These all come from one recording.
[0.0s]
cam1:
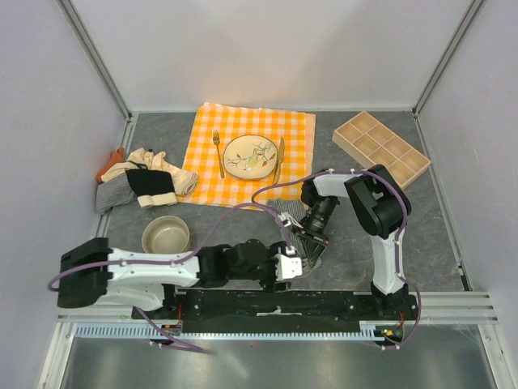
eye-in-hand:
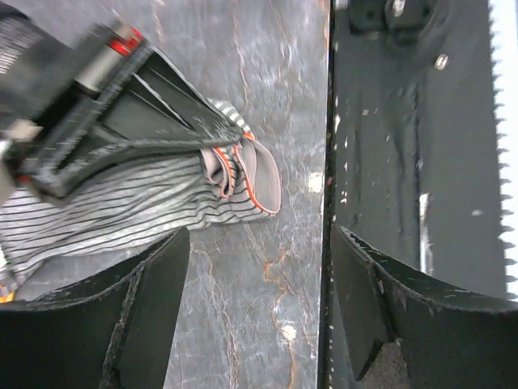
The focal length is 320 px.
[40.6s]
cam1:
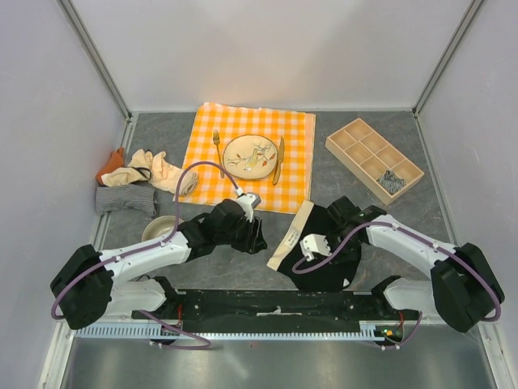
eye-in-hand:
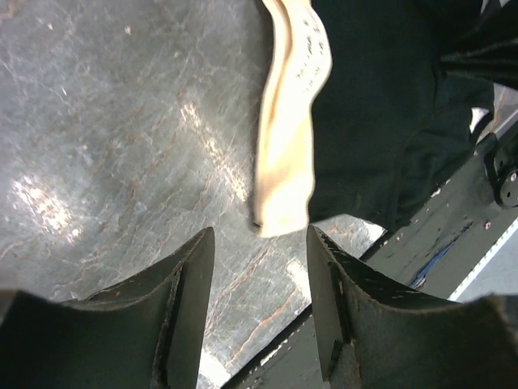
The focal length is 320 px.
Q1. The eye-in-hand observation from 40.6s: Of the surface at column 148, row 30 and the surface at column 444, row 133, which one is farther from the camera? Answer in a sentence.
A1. Between the surface at column 444, row 133 and the surface at column 148, row 30, the object deeper in the scene is the surface at column 444, row 133.

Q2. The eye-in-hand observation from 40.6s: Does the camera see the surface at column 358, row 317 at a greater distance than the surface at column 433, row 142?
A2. nope

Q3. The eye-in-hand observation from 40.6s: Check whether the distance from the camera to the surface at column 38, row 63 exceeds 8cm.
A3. yep

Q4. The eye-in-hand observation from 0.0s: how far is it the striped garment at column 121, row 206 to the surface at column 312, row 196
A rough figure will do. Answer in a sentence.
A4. The 3D distance between the striped garment at column 121, row 206 and the surface at column 312, row 196 comes to 15cm.

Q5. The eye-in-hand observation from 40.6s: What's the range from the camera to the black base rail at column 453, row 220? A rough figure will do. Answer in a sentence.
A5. Measured from the camera, the black base rail at column 453, row 220 is 31cm away.

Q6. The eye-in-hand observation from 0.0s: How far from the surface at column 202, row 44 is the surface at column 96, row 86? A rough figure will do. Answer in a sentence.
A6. The surface at column 96, row 86 and the surface at column 202, row 44 sit about 13cm from each other.

